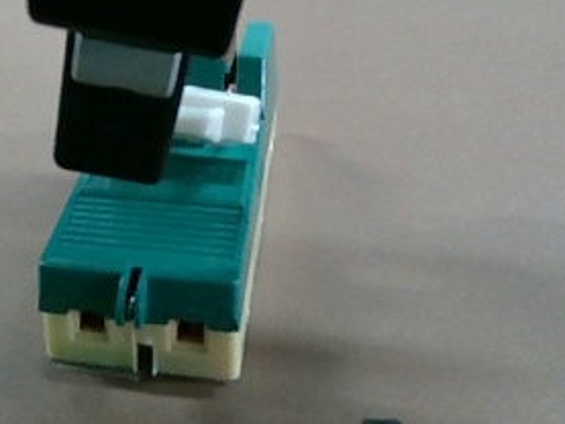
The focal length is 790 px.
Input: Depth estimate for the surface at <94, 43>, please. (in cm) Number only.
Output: 13.3
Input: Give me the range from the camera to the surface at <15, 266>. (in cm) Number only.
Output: 20.2
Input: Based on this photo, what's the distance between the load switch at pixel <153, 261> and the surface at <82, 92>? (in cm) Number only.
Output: 4.1
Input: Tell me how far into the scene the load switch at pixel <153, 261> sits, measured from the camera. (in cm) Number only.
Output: 16.3
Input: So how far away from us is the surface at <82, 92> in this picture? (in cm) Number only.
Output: 13.9
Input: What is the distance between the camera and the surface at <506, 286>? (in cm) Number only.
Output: 21.1
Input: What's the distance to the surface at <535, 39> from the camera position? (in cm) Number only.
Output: 35.9
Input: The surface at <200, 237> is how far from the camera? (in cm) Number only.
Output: 17.2
